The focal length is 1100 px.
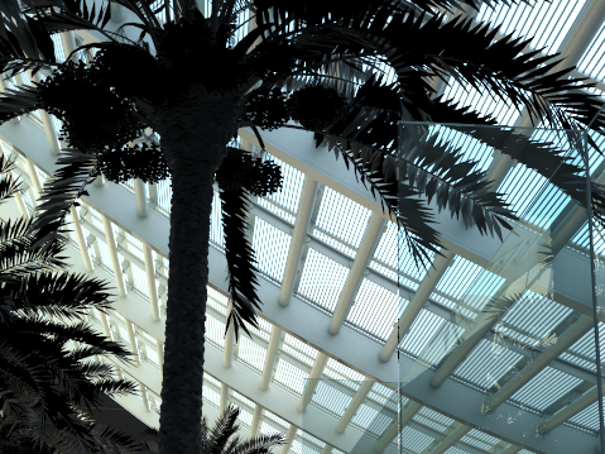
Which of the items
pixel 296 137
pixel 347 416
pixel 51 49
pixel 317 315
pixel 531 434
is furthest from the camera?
pixel 317 315

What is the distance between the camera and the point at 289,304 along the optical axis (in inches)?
731

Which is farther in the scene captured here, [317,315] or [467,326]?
[317,315]

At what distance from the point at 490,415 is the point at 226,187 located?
217 inches

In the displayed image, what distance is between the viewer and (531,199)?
296cm

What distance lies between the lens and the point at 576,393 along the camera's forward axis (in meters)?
2.78

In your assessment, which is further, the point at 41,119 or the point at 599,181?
the point at 41,119

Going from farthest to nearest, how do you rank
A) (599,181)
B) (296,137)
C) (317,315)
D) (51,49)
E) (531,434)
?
(317,315)
(296,137)
(51,49)
(599,181)
(531,434)

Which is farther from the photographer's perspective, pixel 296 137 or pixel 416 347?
pixel 296 137

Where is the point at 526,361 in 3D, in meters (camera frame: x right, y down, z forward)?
(0.56, 0.34, 2.79)

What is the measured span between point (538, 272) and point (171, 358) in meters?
3.61

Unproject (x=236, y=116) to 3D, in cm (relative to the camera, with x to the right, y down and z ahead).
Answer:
(-40, -66, 675)

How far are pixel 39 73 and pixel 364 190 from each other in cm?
642

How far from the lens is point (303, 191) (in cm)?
1426

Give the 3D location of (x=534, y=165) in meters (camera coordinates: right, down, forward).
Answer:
(0.61, -0.16, 3.00)

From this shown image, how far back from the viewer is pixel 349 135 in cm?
749

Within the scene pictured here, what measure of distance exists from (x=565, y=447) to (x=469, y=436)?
0.24 meters

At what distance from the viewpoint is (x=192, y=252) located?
21.0 ft

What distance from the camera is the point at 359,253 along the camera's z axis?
49.2 feet

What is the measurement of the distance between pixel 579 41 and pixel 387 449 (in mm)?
4778

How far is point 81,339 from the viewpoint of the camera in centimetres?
1197

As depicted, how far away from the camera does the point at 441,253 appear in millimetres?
2885

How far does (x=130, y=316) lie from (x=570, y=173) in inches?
870
